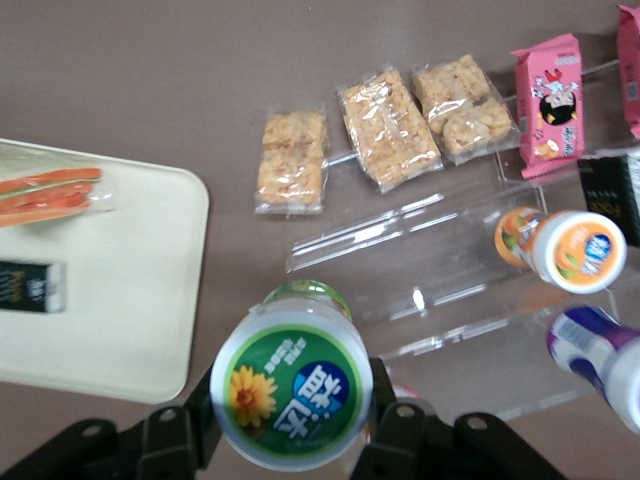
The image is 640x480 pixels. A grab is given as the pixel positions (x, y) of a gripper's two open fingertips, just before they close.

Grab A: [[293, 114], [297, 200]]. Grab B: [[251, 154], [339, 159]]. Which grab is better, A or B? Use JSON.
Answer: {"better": "B", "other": "finger_hits_object"}

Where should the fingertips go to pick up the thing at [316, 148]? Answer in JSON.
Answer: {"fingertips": [[252, 158], [338, 159]]}

